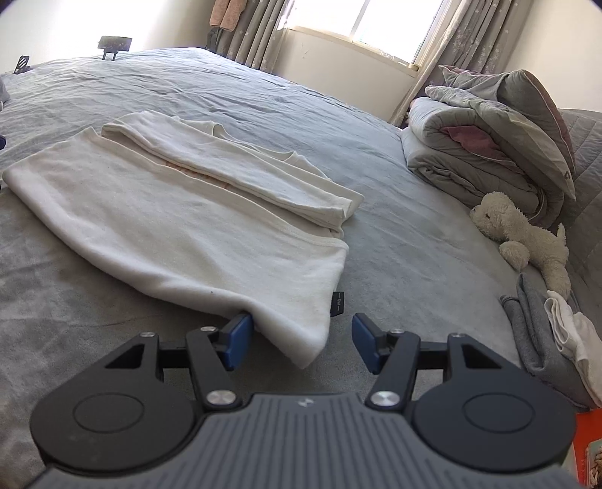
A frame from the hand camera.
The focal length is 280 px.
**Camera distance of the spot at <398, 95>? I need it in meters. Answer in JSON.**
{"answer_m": 2.11}

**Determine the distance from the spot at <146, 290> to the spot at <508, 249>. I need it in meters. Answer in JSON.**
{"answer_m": 0.61}

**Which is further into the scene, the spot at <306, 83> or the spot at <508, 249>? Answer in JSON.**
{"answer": "spot at <306, 83>"}

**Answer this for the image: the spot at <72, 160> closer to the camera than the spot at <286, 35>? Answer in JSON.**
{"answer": true}

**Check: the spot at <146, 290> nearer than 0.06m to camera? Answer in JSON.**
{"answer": false}

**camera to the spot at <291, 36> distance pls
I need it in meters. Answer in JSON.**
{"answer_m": 2.05}

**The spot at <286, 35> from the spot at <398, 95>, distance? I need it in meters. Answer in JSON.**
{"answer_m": 1.18}

